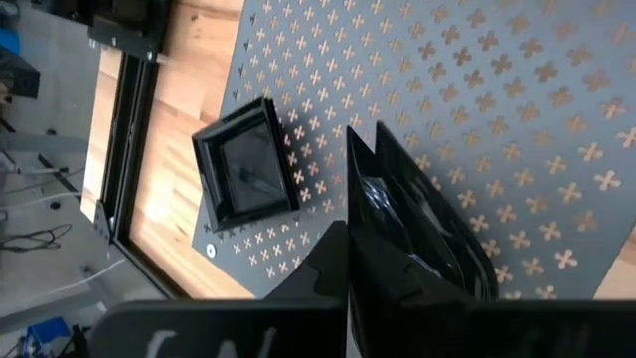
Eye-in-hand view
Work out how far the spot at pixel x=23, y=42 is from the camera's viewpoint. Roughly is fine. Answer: Depth: 319 centimetres.
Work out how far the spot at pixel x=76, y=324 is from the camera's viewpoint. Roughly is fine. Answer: Depth: 288 centimetres.
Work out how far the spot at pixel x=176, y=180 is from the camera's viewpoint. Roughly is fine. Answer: Depth: 48 centimetres.
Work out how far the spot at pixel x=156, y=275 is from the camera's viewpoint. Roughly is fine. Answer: Depth: 50 centimetres.
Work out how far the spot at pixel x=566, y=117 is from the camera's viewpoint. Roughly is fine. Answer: Depth: 12 centimetres.
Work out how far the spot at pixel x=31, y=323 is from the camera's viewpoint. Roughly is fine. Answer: Depth: 231 centimetres.
